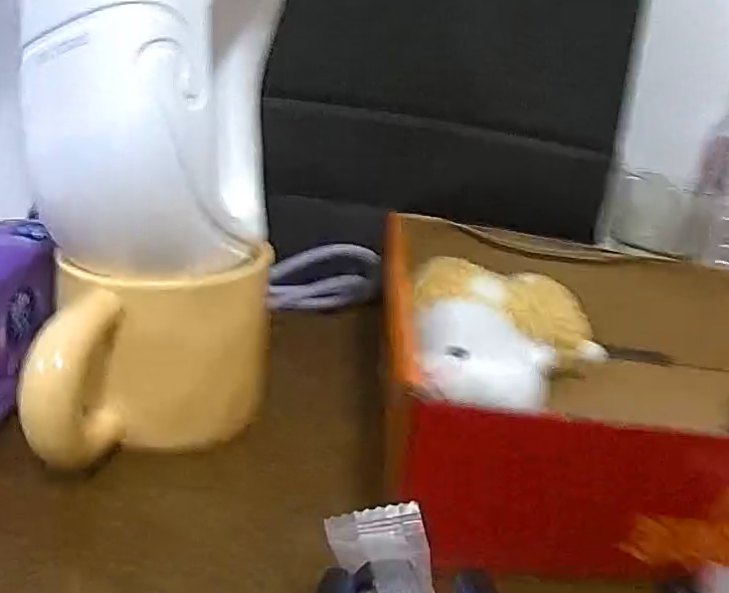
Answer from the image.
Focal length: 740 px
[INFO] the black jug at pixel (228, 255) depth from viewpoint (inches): not found
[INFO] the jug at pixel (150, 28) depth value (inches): 10
